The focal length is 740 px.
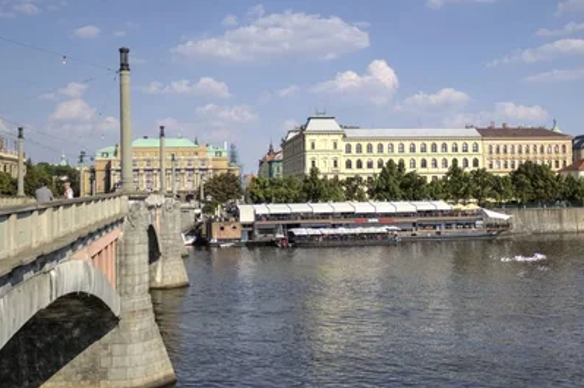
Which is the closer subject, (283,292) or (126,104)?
(126,104)

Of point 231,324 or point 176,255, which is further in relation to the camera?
point 176,255

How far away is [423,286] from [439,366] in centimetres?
3113

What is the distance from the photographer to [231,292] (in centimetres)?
6897

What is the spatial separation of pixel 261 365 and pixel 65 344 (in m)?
11.7

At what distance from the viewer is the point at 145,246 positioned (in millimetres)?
36342

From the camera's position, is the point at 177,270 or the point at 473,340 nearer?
the point at 473,340

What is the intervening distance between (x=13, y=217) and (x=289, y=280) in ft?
202

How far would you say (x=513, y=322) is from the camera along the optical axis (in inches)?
2053

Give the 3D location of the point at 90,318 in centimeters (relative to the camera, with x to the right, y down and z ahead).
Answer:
(-876, 539, 3210)

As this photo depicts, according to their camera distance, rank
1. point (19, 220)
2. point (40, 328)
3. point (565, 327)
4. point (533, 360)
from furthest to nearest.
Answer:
1. point (565, 327)
2. point (533, 360)
3. point (40, 328)
4. point (19, 220)

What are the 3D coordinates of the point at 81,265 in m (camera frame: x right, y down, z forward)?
(-6.77, 2.30, 23.71)

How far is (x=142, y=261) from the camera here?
35.8 meters

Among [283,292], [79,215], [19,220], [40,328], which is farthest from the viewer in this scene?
[283,292]

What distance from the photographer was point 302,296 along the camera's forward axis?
215 feet

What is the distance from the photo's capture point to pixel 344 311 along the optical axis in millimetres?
57378

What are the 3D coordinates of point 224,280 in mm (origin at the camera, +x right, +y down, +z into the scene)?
(-7104, 9094, 78191)

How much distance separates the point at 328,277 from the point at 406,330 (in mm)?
29511

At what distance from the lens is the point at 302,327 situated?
51309mm

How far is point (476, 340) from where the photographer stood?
1823 inches

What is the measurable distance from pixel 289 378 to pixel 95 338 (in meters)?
10.4

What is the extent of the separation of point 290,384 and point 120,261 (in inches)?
412

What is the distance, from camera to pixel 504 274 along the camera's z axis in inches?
3157
